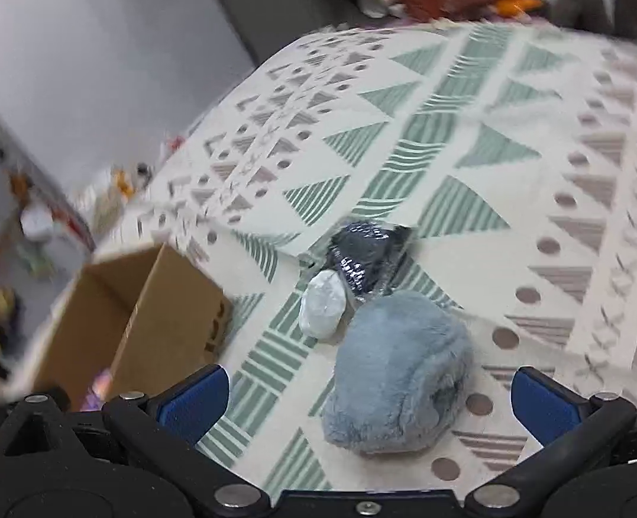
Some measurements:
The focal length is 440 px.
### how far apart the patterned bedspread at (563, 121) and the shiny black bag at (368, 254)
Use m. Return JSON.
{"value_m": 0.227}

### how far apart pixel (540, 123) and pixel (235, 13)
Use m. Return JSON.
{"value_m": 1.553}

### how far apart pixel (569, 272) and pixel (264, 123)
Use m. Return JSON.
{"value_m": 0.446}

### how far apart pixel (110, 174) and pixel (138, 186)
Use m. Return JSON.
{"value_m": 0.116}

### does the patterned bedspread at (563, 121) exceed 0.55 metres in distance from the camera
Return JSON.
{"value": false}

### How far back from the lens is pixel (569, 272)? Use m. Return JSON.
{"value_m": 0.275}

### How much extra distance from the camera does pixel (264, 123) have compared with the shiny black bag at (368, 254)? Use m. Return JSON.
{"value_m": 0.270}

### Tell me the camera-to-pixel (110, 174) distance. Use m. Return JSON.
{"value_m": 1.280}

